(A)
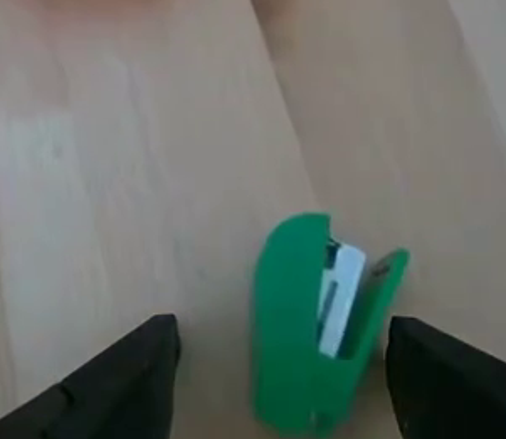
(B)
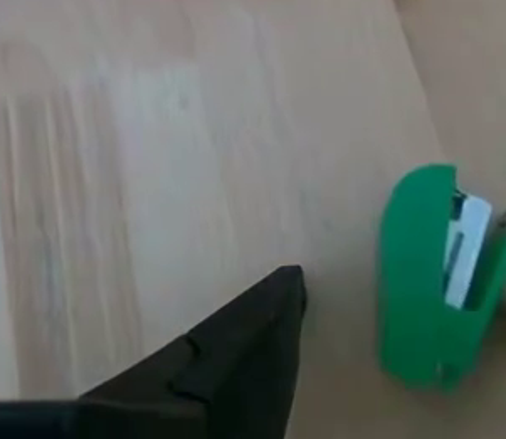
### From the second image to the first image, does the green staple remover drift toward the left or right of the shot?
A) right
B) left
B

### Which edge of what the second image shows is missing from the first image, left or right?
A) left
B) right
A

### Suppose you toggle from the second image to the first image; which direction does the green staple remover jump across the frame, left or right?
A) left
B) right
A

